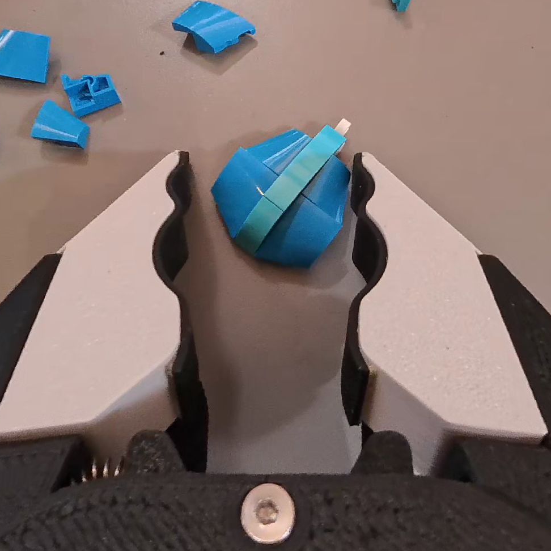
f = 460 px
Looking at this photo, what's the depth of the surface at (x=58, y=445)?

6.6 centimetres

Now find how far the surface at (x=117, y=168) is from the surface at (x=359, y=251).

8.9 centimetres

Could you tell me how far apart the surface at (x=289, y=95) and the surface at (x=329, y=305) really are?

7.3 centimetres

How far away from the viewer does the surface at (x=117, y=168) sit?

15.0 centimetres

